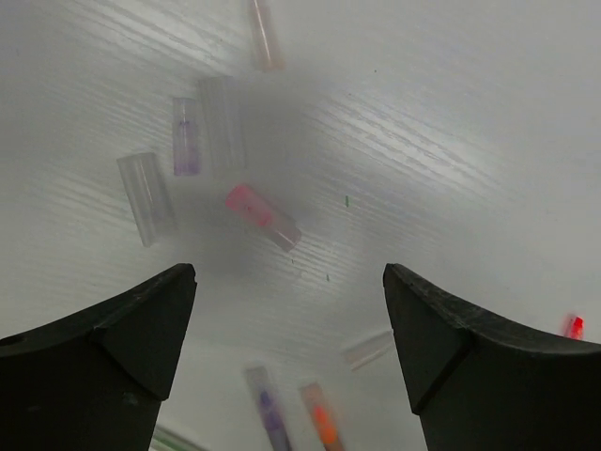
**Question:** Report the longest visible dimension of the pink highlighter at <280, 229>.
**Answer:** about 4.1cm

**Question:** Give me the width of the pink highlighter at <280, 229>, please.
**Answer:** about 1.2cm

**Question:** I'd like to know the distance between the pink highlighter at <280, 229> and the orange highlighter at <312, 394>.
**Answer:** about 11.0cm

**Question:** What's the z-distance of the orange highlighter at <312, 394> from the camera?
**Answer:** about 22.4cm

